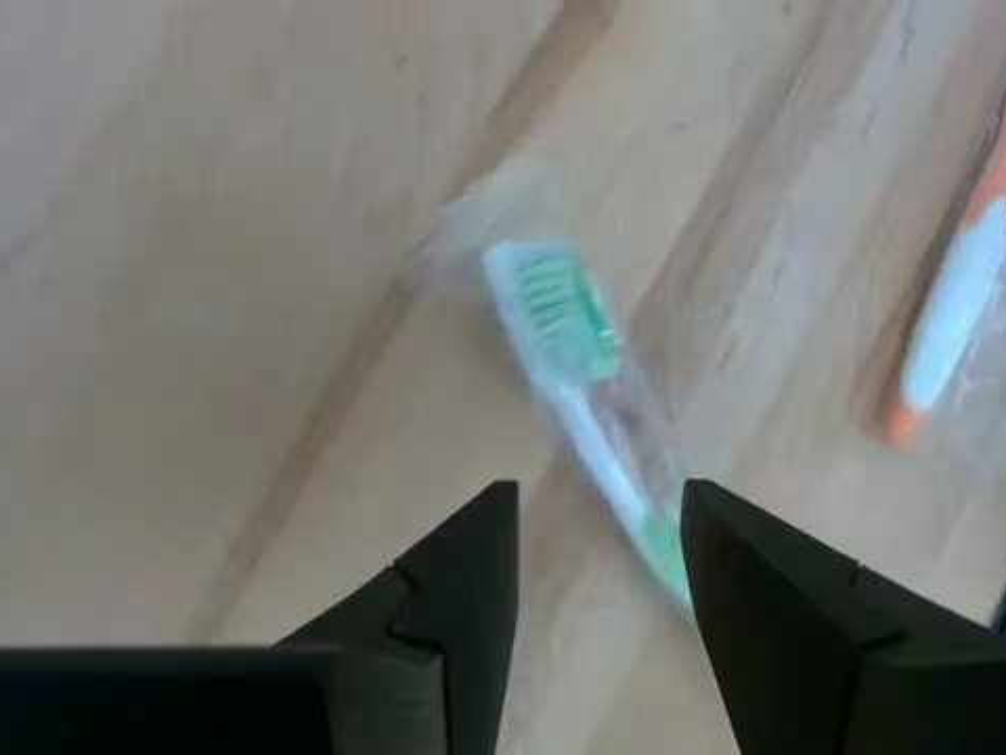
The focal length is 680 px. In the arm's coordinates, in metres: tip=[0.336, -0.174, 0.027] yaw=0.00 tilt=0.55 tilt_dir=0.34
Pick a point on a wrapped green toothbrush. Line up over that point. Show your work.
Wrapped green toothbrush: at (573, 378)
Spot straight below the gripper: (504, 455)
Offset right in the image ~ 0.016 m
Offset up in the image ~ 0.015 m
Image right, in the arm's axes = (cos(yaw), sin(yaw)) = (cos(0.00), sin(0.00)) = (1.000, 0.000)
Image up, in the arm's axes = (-sin(yaw), cos(yaw)) = (0.000, 1.000)
Move = offset right * image right + offset up * image up = 0.016 * (1.000, 0.000) + 0.015 * (0.000, 1.000) = (0.016, 0.015) m
New position = tip + move = (0.336, -0.174) + (0.016, 0.015) = (0.352, -0.159) m
Length of the move = sqrt(0.016**2 + 0.015**2) = 0.022 m
Lined up before moving (within 0.02 m)? 0.022 >= 0.02, so no
